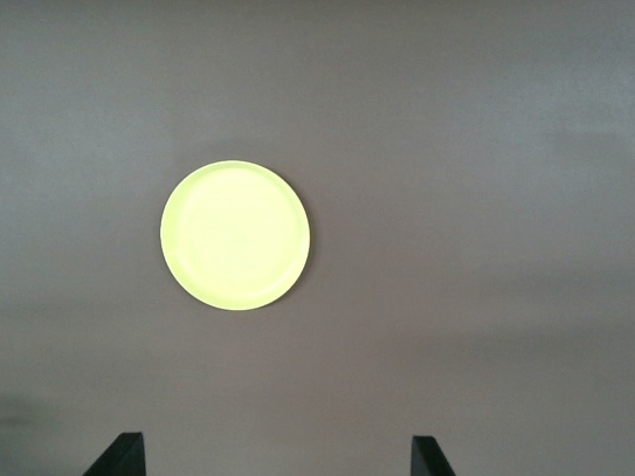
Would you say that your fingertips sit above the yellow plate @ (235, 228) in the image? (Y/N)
N.
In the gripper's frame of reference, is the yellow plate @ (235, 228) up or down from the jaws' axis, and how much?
The gripper's vertical error to the yellow plate @ (235, 228), expressed in its own frame, is 8.0 centimeters up.
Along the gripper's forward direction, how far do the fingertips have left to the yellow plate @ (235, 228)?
In the pointing direction, the distance still to close between the jaws and the yellow plate @ (235, 228) is 42.0 centimeters.
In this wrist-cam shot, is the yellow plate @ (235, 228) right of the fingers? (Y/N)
N
